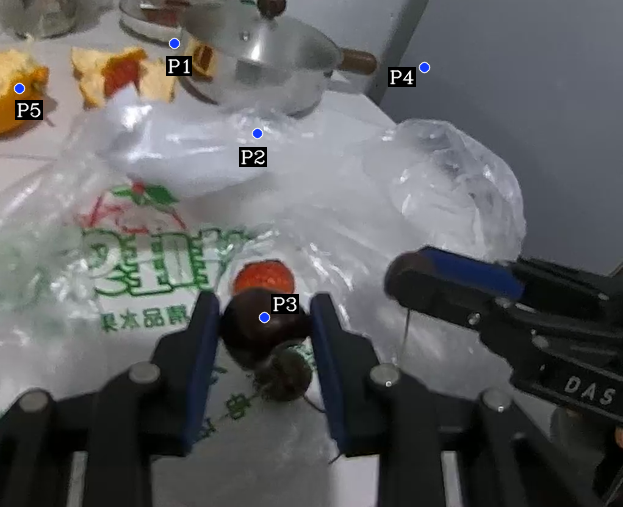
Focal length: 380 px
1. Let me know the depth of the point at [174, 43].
37 cm
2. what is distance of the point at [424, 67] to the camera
52 cm
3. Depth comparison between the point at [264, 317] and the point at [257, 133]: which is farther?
The point at [257, 133]
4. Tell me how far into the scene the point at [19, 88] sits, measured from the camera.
18 cm
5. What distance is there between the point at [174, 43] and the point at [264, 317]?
40 cm
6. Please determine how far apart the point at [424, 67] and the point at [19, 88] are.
55 cm
